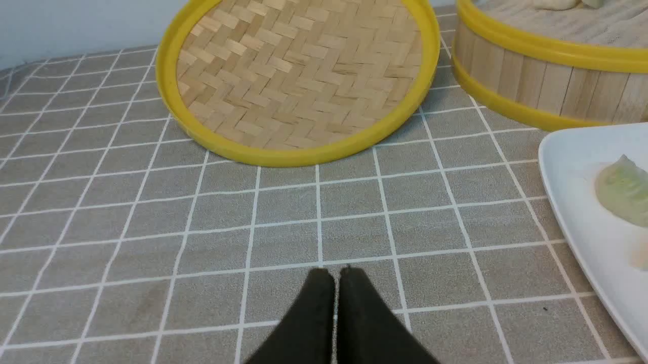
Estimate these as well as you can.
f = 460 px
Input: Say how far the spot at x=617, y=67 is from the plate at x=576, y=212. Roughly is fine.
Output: The distance is about 11 cm.
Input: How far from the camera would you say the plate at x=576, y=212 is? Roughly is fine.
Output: Around 29 cm.
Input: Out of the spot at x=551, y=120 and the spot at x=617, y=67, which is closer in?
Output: Going with the spot at x=617, y=67.
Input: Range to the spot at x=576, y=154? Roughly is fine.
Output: Estimated at 32 cm.
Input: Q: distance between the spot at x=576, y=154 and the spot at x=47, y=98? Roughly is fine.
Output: The distance is about 52 cm.
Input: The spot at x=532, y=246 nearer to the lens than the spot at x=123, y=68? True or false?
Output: True.
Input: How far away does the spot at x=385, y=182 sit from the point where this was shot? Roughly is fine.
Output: About 34 cm.
